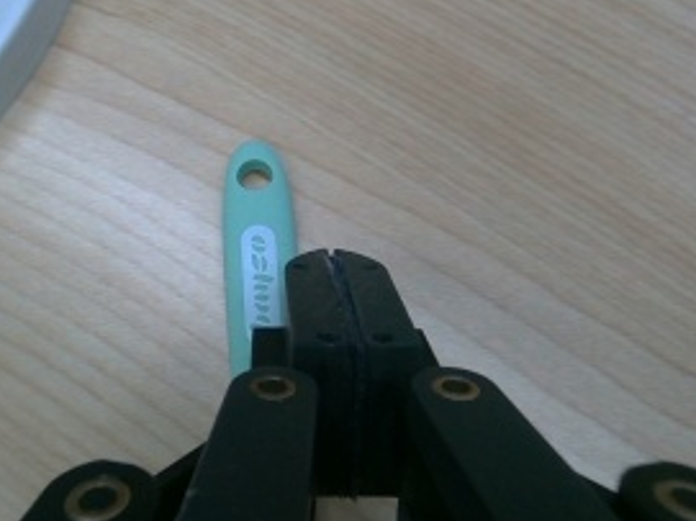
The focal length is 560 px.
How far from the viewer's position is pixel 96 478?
58 mm

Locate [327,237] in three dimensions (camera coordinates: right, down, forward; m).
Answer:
(-0.005, -0.005, 0.123)

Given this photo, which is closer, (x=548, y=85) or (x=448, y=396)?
(x=448, y=396)

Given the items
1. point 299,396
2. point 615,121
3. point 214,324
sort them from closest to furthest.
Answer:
point 299,396, point 214,324, point 615,121

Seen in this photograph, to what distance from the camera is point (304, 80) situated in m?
0.133

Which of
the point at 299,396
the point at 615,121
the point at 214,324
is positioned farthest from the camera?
the point at 615,121

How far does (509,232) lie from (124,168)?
0.088 meters

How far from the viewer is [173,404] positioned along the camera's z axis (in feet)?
0.360

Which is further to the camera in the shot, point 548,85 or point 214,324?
point 548,85

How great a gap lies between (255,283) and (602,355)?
0.073 metres

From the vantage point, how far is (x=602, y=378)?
0.119 metres

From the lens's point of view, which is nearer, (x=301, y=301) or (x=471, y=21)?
(x=301, y=301)

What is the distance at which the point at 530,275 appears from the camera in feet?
0.408

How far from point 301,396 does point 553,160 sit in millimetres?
90

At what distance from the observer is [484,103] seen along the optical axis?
13.5 centimetres

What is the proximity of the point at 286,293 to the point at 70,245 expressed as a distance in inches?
2.34

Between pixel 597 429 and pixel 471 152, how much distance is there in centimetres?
6.4

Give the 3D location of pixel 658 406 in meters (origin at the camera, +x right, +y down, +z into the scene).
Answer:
(0.061, 0.029, 0.119)

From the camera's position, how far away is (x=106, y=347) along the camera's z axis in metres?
0.112

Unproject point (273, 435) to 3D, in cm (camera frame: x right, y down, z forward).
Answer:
(-0.9, 2.0, 6.3)

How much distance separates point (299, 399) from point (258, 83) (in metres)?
0.088

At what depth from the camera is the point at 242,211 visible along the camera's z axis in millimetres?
115

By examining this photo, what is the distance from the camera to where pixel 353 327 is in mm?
83
